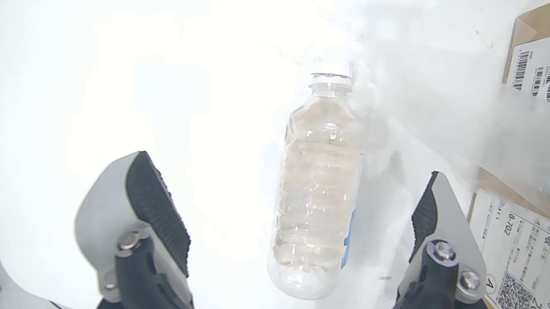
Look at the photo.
How wide do my fingers need to spread to hold the bottle (inches)? Roughly is fine.
2 inches
The bottle — real length (inches)? Roughly is fine.
7 inches
